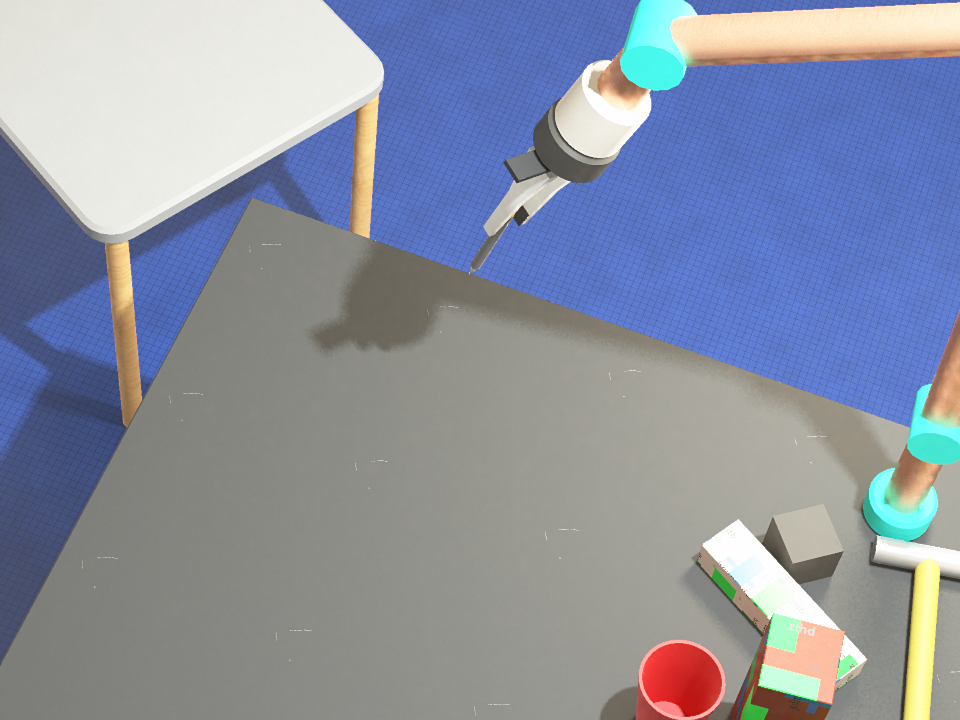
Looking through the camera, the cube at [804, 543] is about 221 centimeters away.
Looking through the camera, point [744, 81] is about 346 centimeters away.
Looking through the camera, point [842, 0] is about 357 centimeters away.
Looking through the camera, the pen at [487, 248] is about 210 centimeters away.
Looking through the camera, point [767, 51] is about 179 centimeters away.
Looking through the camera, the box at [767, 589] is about 220 centimeters away.
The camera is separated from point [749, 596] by 219 centimeters.
